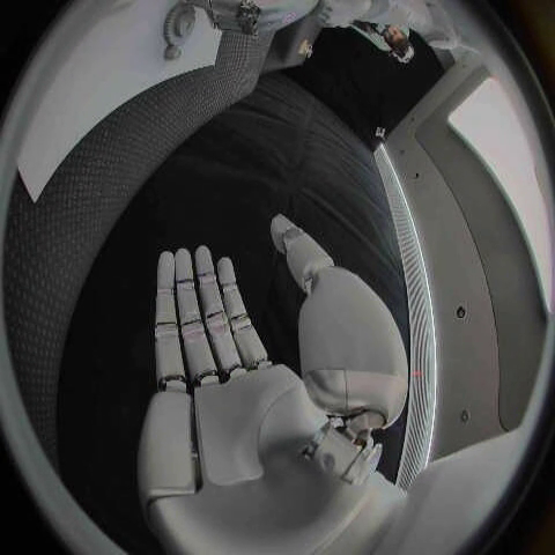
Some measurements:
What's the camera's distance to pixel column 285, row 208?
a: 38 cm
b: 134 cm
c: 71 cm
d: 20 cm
c: 71 cm
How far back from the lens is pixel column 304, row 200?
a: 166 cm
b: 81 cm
b: 81 cm
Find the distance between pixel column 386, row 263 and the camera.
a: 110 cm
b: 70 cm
a: 110 cm
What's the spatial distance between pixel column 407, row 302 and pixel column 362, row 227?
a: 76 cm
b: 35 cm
a: 76 cm
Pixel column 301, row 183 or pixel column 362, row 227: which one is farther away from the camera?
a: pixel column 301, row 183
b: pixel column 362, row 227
b: pixel column 362, row 227
